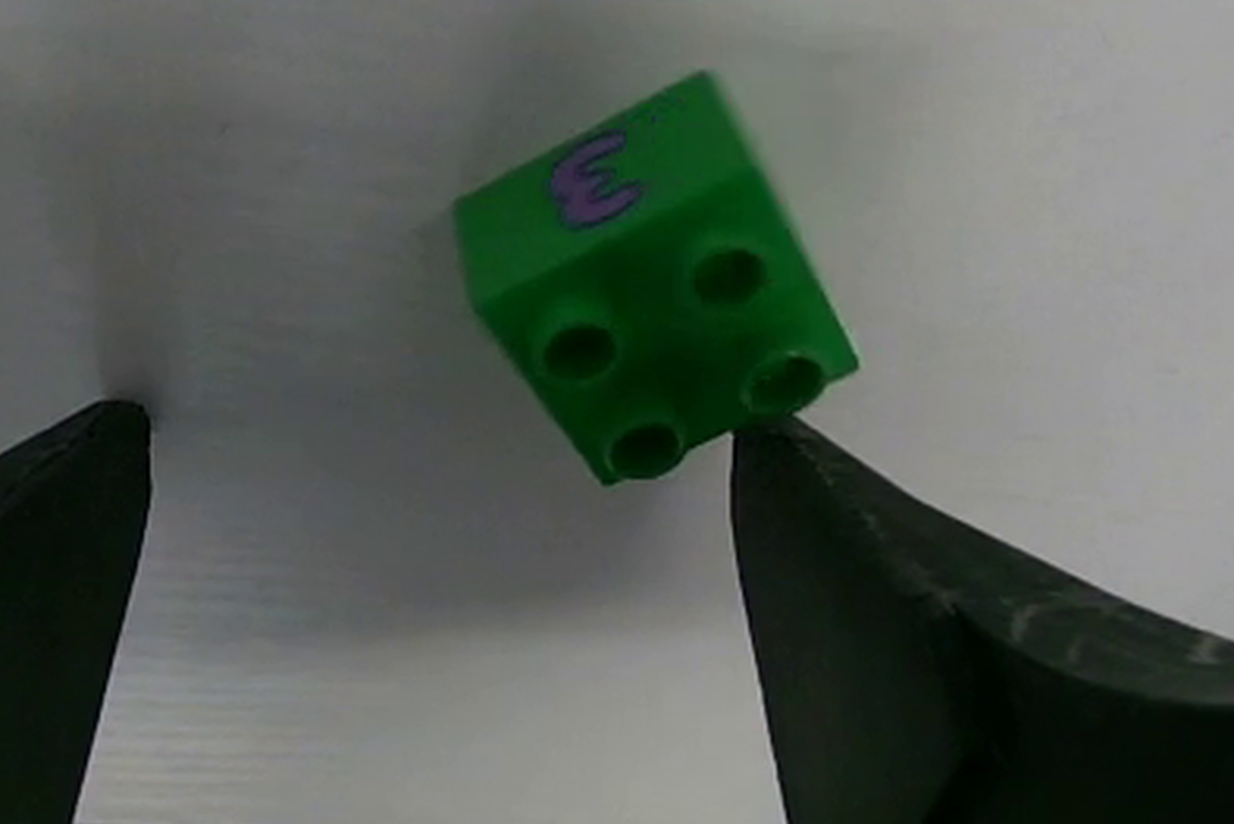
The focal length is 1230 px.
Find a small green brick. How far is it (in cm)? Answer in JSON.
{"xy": [637, 271], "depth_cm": 11.9}
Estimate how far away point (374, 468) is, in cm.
15.8
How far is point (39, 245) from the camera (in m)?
0.13
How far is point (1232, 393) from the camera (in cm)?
16.7
